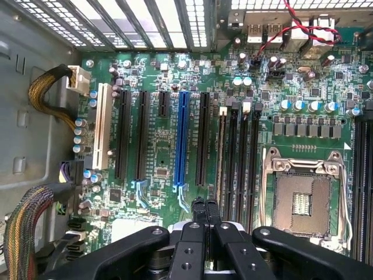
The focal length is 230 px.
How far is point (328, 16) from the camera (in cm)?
18.9
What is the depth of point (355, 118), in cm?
21.0
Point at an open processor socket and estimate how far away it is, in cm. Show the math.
Location: (303, 198)
Endpoints: (259, 196), (346, 201)
Apparent span = √((346 − 259)² + (201 − 196)²) = 87 px
Real span ≈ 7.7 cm
Depth = focal length × real span / apparent span = 230 × 7.7 / 87 = 20.4 cm
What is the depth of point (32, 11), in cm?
17.3
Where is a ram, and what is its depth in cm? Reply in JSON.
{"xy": [222, 152], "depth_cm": 22.3}
